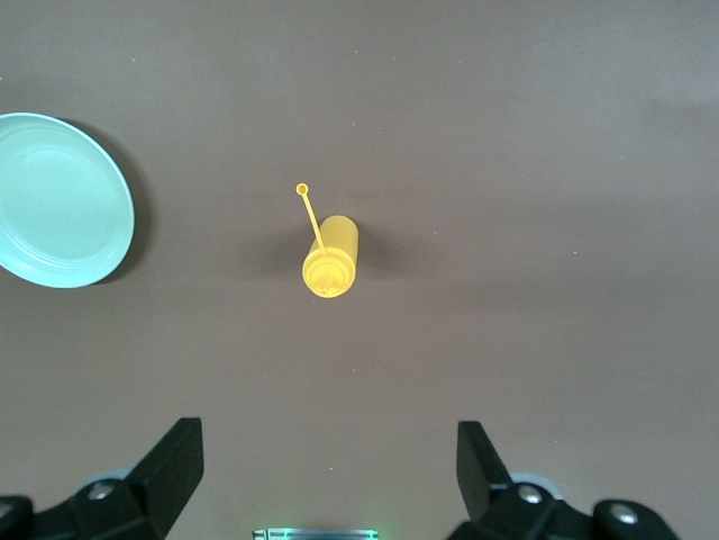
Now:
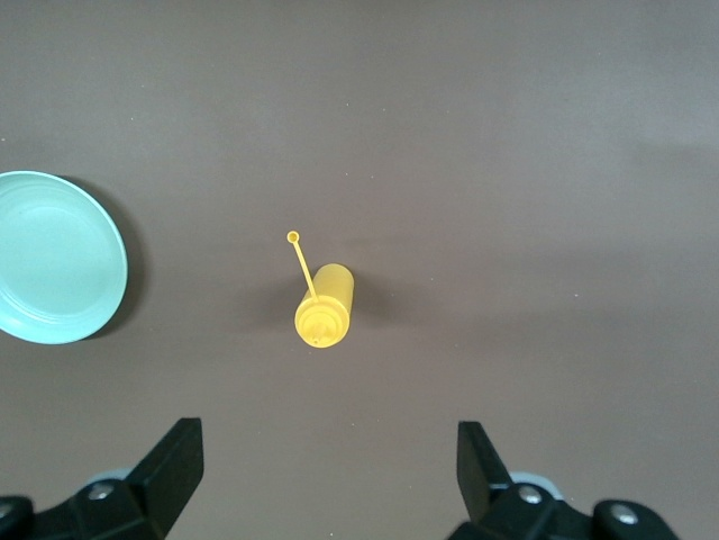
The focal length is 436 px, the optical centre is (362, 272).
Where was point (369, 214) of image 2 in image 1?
[375, 166]
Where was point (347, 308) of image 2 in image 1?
[353, 260]
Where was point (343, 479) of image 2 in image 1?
[343, 421]
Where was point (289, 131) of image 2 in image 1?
[296, 77]
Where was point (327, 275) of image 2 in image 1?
[333, 226]
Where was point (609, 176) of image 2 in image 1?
[618, 134]
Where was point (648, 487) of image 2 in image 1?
[628, 433]
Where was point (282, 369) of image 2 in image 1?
[286, 317]
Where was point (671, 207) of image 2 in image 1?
[676, 167]
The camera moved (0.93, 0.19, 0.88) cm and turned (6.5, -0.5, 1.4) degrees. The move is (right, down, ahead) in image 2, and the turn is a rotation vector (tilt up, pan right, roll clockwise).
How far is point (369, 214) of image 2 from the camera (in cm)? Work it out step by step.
Match in image 1: (375, 166)
Lens distortion: small
With the camera's turn undone = (375, 166) rotated by (-6.5, 0.5, -1.4) degrees = (377, 217)
Parallax in x = 377 - 369 = 8 px, too small to triangulate
Depth by eye ≈ 49.2 cm
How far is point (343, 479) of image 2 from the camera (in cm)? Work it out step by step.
Match in image 1: (343, 421)
Lens distortion: small
With the camera's turn undone = (343, 421) rotated by (-6.5, 0.5, -1.4) degrees = (350, 479)
Parallax in x = 350 - 343 = 7 px, too small to triangulate
Depth by eye ≈ 56.8 cm
